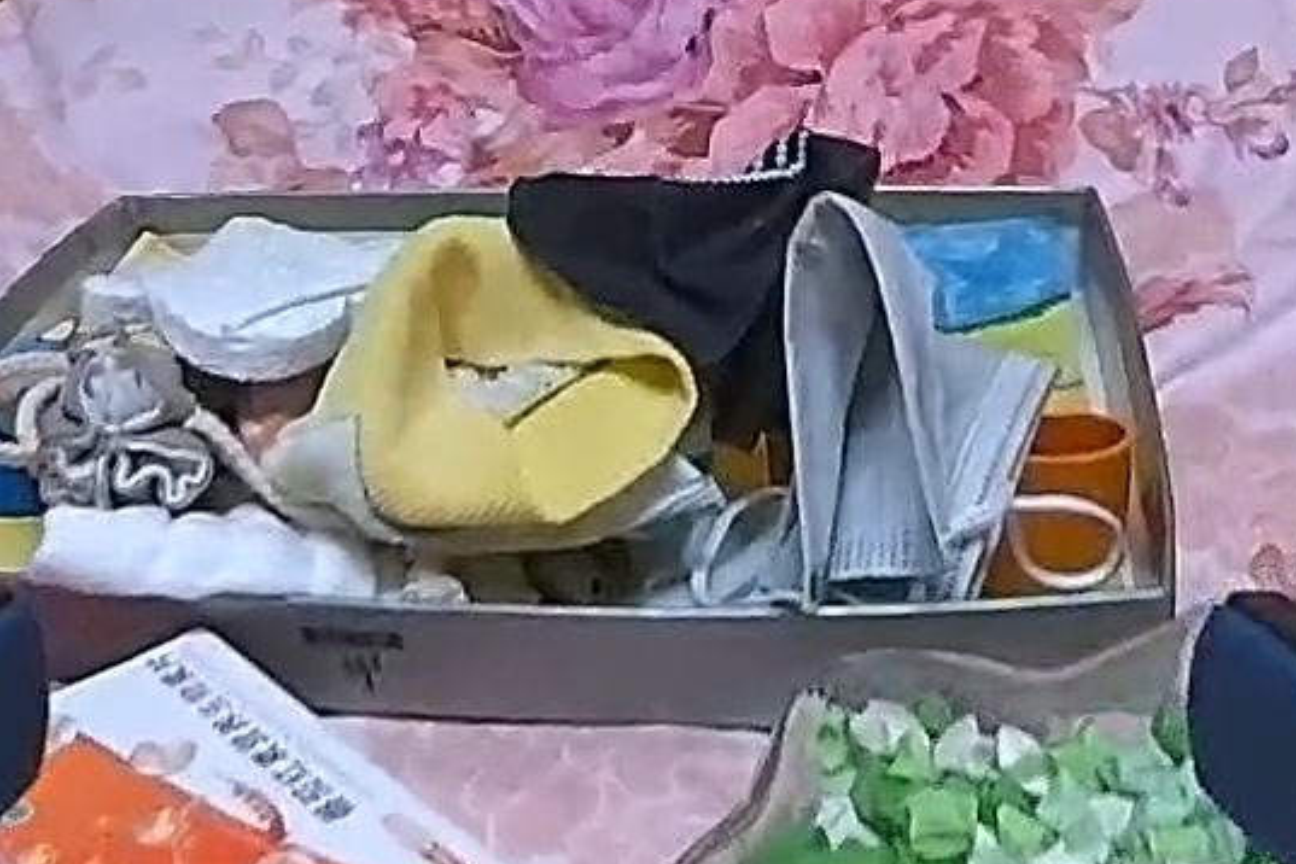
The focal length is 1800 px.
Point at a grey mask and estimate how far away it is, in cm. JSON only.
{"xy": [901, 430], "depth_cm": 39.4}
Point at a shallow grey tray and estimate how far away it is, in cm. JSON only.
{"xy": [503, 652], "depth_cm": 39.7}
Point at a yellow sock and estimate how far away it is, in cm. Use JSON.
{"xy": [515, 406], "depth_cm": 40.8}
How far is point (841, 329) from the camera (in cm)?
39.1
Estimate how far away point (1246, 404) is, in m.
0.51
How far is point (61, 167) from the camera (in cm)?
69.3
